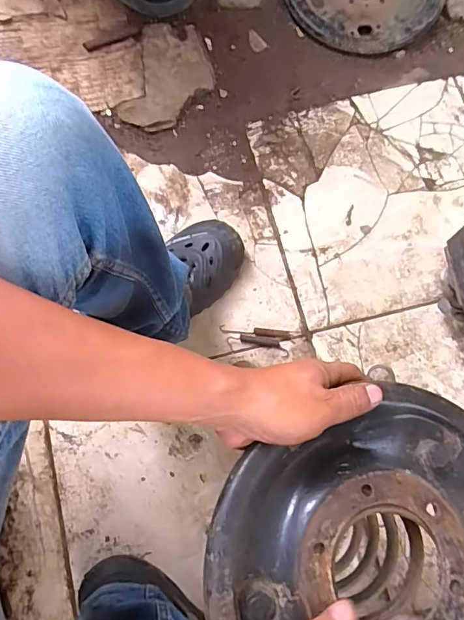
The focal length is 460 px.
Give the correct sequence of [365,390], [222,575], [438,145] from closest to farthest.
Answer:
[222,575] → [365,390] → [438,145]

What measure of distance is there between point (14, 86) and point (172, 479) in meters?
0.529

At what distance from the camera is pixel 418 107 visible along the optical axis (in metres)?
0.829

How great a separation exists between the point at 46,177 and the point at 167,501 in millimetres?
503

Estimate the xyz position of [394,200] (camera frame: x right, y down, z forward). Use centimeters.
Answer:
(26.9, -18.0, 77.2)

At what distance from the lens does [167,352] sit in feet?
0.978

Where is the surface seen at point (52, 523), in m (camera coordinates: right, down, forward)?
(-0.243, 0.291, 0.621)

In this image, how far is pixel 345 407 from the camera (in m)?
0.332

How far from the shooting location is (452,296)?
2.103 feet

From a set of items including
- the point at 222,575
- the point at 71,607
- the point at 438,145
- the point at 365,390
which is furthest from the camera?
the point at 438,145

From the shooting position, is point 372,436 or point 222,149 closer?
point 372,436

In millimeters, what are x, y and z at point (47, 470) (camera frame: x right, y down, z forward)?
(-259, 226, 642)

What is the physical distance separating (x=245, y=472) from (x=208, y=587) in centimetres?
7.8

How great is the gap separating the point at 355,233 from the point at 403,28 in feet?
1.333

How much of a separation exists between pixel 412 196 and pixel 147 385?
0.647 m

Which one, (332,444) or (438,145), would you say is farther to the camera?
(438,145)

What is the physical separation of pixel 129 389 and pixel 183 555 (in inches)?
17.25

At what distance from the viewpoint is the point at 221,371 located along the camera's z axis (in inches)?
12.10

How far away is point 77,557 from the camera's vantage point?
0.609 meters

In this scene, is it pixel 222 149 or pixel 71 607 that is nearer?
pixel 71 607

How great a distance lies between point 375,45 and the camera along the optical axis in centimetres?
84.6

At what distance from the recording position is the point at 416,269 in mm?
740

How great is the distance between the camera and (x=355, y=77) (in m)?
0.843
